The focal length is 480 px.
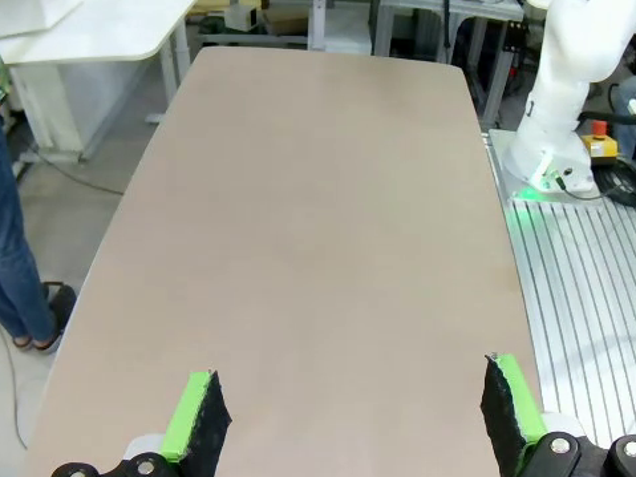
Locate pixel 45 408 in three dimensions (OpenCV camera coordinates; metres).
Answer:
(-0.327, 0.205, 0.489)

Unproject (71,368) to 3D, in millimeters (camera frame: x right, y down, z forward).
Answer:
(-306, 162, 528)

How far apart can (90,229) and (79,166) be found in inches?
18.19

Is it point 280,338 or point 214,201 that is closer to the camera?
point 280,338

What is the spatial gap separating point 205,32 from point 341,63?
171.9cm

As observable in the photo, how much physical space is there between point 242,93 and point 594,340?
81.4 centimetres

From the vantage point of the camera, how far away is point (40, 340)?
145.5 cm

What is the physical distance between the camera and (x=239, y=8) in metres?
2.319

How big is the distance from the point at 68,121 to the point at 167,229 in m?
1.751

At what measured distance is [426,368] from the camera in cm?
55.6

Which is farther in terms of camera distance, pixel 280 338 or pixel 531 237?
pixel 531 237

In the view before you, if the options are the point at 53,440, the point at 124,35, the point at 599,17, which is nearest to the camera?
the point at 53,440

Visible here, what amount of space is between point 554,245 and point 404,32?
6.963ft

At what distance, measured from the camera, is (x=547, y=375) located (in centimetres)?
69.7

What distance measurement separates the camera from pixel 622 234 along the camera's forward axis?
0.905 m

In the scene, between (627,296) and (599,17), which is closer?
(599,17)

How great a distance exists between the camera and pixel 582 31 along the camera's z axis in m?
0.700

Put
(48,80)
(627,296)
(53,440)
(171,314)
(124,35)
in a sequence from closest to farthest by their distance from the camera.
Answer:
1. (53,440)
2. (171,314)
3. (627,296)
4. (124,35)
5. (48,80)

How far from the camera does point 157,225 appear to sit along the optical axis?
68.8 centimetres

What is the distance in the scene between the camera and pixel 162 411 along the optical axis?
1.654 ft

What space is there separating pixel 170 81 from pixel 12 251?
2.325 ft

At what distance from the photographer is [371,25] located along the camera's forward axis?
2.195 meters

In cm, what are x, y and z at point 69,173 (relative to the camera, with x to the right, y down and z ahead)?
(-121.4, -31.5, 212.4)
